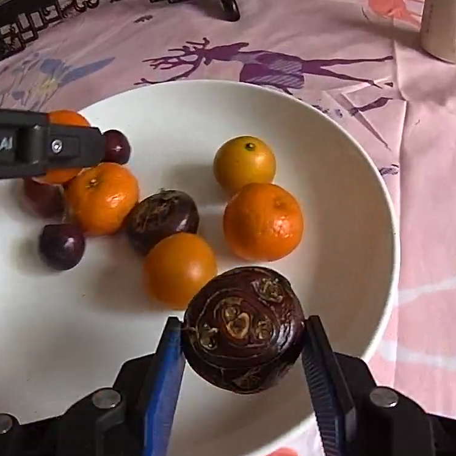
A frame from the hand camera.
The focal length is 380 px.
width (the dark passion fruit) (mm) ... 41
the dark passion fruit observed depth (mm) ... 108
